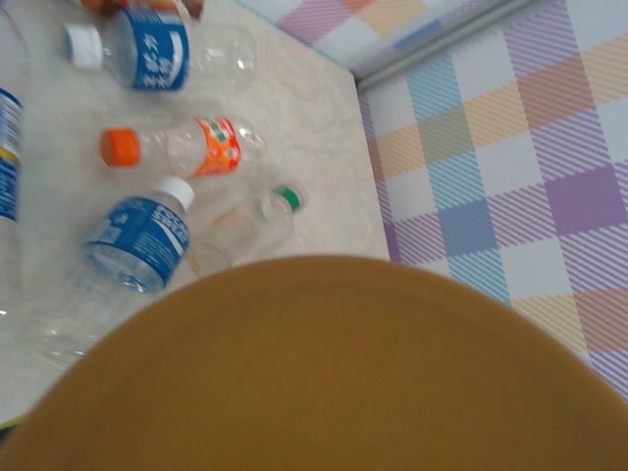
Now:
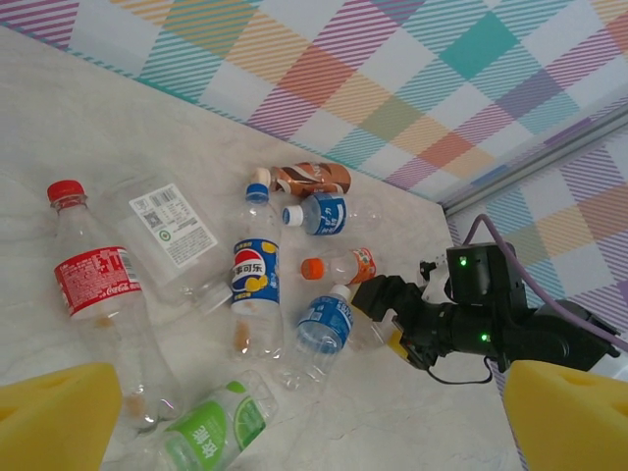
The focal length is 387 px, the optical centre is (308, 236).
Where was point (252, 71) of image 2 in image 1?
out of view
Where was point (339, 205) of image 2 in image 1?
[174, 35]
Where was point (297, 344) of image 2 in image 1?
[90, 280]
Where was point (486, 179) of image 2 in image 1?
[412, 40]
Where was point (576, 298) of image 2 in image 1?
[497, 199]
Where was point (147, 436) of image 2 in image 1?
out of view
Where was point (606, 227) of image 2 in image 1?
[546, 112]
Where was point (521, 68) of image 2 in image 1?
out of view
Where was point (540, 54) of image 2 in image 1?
out of view
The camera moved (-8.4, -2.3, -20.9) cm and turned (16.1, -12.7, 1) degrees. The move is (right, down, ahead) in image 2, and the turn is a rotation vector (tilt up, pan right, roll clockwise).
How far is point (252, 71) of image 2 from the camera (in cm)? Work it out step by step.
Match in image 1: out of view, so can't triangulate
Depth ≈ 55.6 cm
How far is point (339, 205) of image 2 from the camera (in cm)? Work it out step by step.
Match in image 1: (174, 35)
Lens distortion: small
With the camera's turn undone = (174, 35) rotated by (-16.1, 12.7, -1) degrees = (271, 166)
Parallax in x = 271 − 339 = -68 px
Pixels from centre = 271 − 308 = -37 px
Depth = (focal length × move right − pixels from centre × move ahead) / parallax = (387 × (-8.4) − (-37) × (-20.9)) / (-68) = (-3250.8 − 773.3) / (-68) = -4024.1 / (-68) = 59.2 cm
